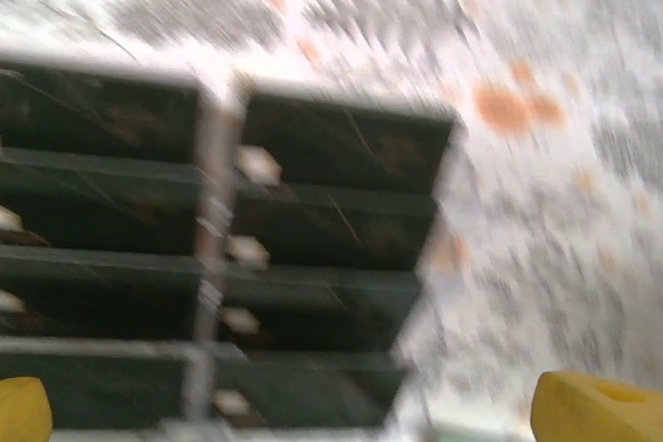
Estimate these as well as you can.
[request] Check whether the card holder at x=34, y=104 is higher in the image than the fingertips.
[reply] Yes.
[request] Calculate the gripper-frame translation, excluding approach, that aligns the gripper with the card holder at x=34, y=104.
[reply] Left: 8.3 cm, then up: 3.5 cm.
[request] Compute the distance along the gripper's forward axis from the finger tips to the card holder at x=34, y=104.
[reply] 9.1 cm.
